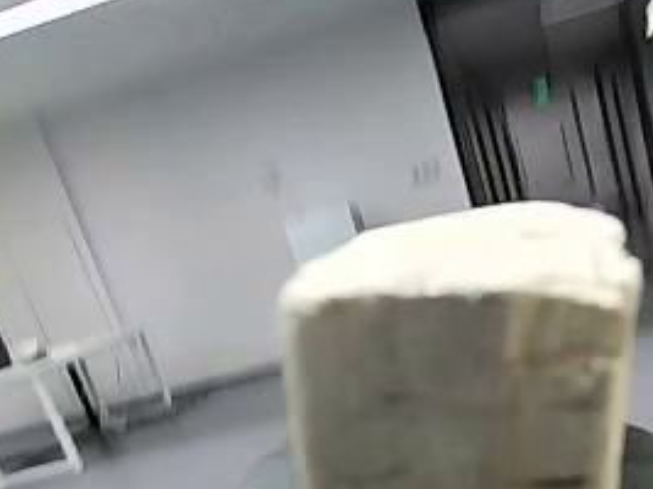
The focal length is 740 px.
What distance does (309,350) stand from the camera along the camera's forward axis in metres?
0.058

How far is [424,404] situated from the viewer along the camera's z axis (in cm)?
5.5

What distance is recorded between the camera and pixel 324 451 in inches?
2.27

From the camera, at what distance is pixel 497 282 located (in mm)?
54

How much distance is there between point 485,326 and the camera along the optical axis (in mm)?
54

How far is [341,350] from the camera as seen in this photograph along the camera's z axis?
0.186 ft

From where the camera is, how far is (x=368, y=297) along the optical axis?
0.056m

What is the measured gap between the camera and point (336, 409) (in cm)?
5.7
